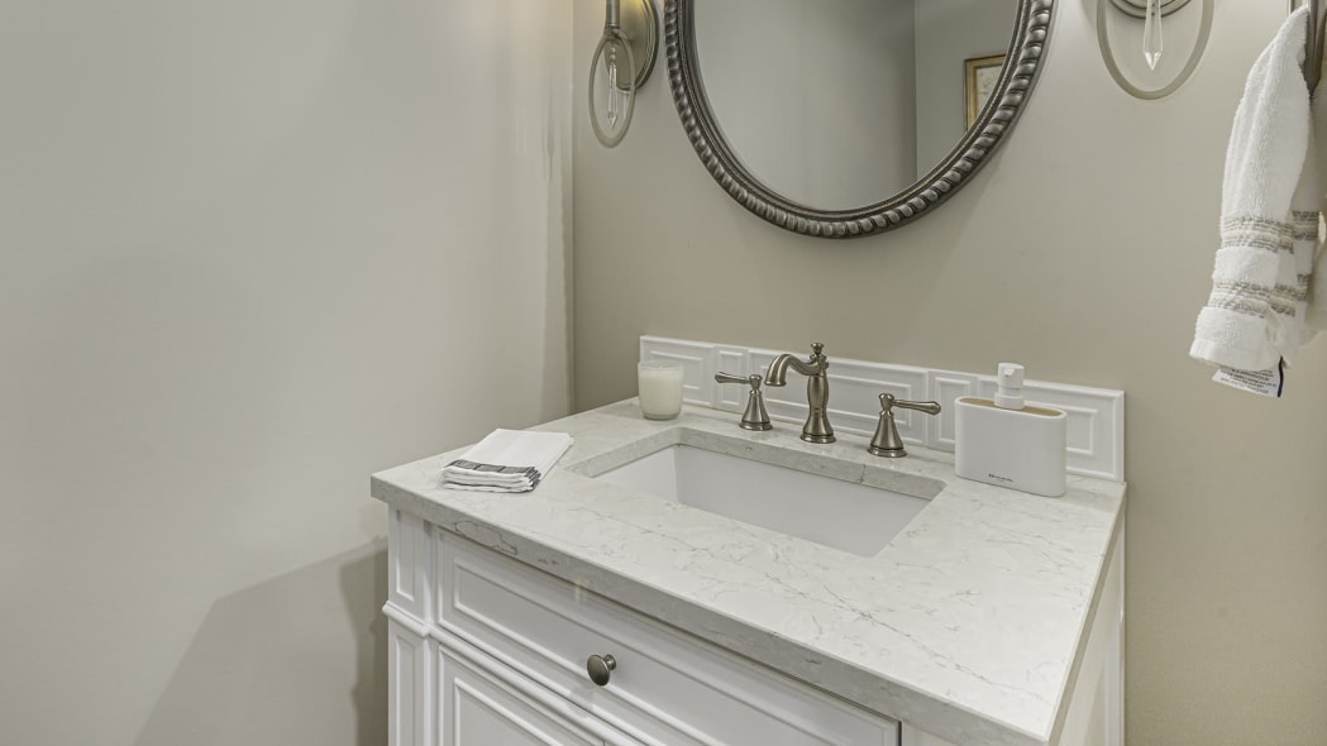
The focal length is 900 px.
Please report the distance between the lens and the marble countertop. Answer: It's roughly 83.1cm from the lens.
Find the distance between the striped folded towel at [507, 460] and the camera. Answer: Depth: 116.1cm.
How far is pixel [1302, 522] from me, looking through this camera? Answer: Maybe 99.5cm.
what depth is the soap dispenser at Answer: About 107.9cm.
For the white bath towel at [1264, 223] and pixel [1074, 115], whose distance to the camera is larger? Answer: It would be pixel [1074, 115].
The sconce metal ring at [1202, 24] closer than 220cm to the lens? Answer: yes
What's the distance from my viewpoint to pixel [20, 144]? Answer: Approximately 107.0cm.
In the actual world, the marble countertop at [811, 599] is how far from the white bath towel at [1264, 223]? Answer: My estimate is 50.1cm.
